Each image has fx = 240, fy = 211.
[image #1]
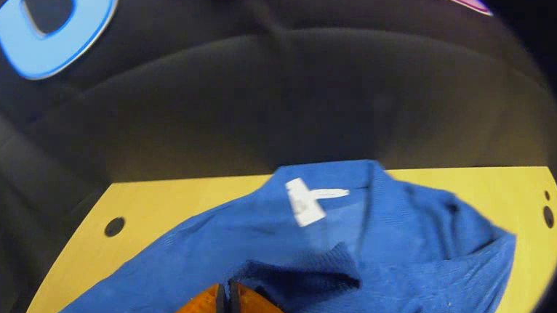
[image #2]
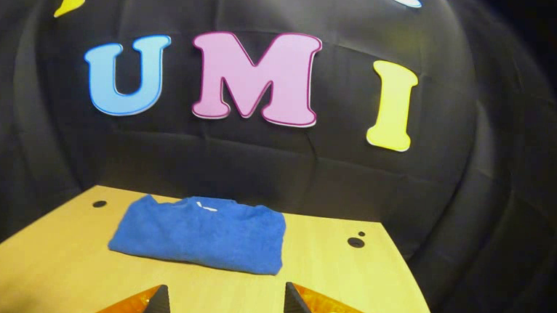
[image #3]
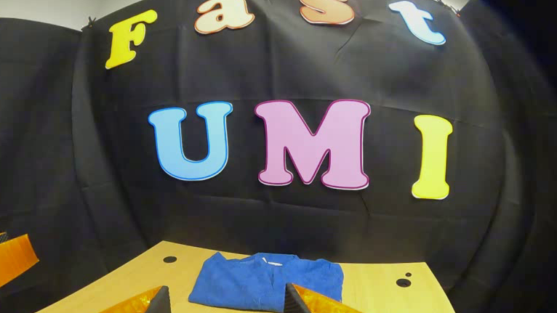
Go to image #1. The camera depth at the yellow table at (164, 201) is forty centimetres.
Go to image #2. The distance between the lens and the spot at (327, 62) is sixty centimetres.
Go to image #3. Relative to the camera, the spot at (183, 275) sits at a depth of sixty-two centimetres.
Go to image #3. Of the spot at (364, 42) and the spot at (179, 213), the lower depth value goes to the spot at (364, 42).
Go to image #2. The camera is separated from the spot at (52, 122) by fifty-seven centimetres.
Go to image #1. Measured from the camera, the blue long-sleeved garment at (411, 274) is twenty centimetres away.
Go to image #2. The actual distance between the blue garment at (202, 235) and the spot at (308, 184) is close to thirty-seven centimetres.
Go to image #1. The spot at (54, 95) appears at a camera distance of twenty-seven centimetres.
